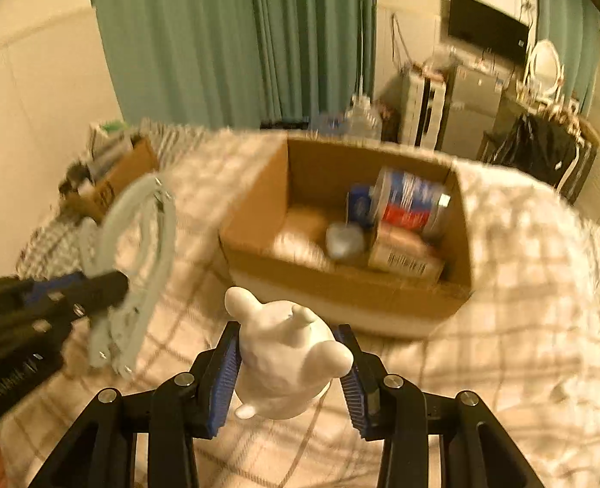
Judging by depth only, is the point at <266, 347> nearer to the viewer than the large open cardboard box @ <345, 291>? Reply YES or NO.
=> YES
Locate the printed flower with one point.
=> There isn't a printed flower in this view.
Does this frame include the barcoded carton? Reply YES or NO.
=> YES
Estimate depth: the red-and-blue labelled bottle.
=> The depth of the red-and-blue labelled bottle is 0.271 m.
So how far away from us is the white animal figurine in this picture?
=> The camera sees the white animal figurine at a depth of 0.089 m.
